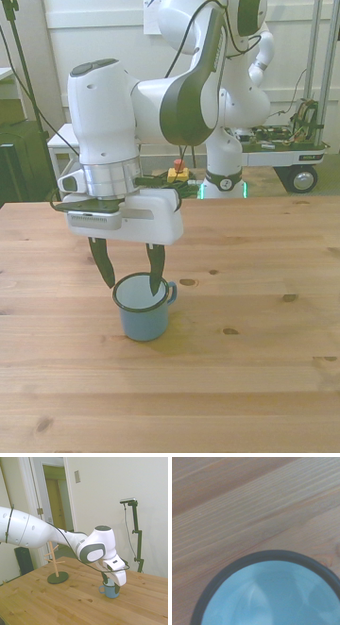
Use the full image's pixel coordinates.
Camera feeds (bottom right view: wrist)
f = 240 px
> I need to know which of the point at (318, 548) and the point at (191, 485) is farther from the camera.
point at (191, 485)
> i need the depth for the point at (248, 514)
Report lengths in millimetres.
229
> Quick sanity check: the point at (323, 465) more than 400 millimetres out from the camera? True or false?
False
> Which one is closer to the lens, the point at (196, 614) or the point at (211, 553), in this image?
point at (196, 614)
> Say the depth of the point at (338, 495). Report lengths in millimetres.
217
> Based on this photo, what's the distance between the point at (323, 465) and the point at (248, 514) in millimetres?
83
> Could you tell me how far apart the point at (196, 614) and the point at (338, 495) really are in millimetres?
155
